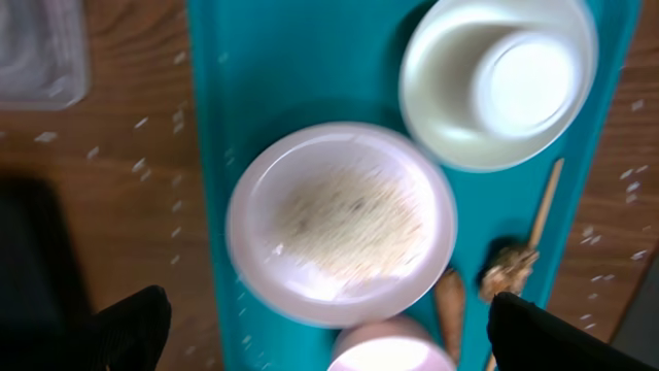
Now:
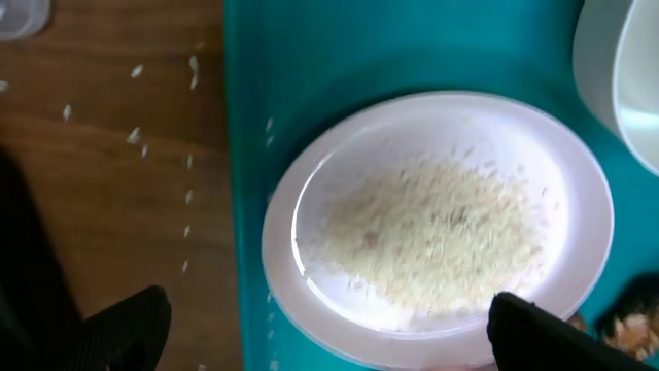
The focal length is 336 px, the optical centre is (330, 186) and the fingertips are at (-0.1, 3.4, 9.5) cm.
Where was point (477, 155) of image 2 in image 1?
[364, 162]
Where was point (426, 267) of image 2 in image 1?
[343, 241]
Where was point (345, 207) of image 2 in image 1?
[283, 204]
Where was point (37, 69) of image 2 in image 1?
[75, 126]
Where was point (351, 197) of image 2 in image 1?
[286, 197]
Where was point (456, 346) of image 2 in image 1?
[377, 305]
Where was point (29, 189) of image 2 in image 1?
[61, 209]
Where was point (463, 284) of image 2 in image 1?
[373, 254]
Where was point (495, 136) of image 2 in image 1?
[373, 149]
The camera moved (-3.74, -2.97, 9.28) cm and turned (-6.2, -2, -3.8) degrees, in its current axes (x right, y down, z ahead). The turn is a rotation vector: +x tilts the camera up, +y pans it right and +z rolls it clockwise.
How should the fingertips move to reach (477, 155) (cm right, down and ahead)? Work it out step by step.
Match in image 1: (364, 162)
Lens distortion: small
Corrected for the turn = (364, 162) rotated by (6.2, 2, 3.8) degrees = (379, 128)
Shift in x = 379 - 477 = -98 px
Pixels from centre = 379 - 330 = 49 px
Depth = (focal length · move right - pixels from centre · move ahead) / shift = (336 · (-3.74) - 49 · 9.28) / (-98) = (-1256.64 - 454.72) / (-98) = -1711.36 / (-98) = 17.5 cm
Right of the camera = (x - centre x) · depth / focal length = (477 - 330) · 17.5 / 336 = 7.7 cm
Down from the camera = (y - centre y) · depth / focal length = (155 - 186) · 17.5 / 336 = -1.6 cm
From the fingertips = (right, down, depth) - fingertips = (7.7, -1.6, 17.5) - (-0.1, 3.4, 9.5) = (7.8, -5.0, 8.0) cm
Between the fingers? no
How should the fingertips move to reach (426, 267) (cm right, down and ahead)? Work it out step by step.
Match in image 1: (343, 241)
Lens distortion: small
Corrected for the turn = (343, 241) rotated by (6.2, 2, 3.8) degrees = (352, 205)
Shift in x = 352 - 426 = -74 px
Pixels from centre = 352 - 330 = 22 px
Depth = (focal length · move right - pixels from centre · move ahead) / shift = (336 · (-3.74) - 22 · 9.28) / (-74) = (-1256.64 - 204.16) / (-74) = -1460.8 / (-74) = 19.7 cm
Right of the camera = (x - centre x) · depth / focal length = (426 - 330) · 19.7 / 336 = 5.6 cm
Down from the camera = (y - centre y) · depth / focal length = (267 - 186) · 19.7 / 336 = 4.7 cm
From the fingertips = (right, down, depth) - fingertips = (5.6, 4.7, 19.7) - (-0.1, 3.4, 9.5) = (5.7, 1.3, 10.2) cm
Between the fingers? no
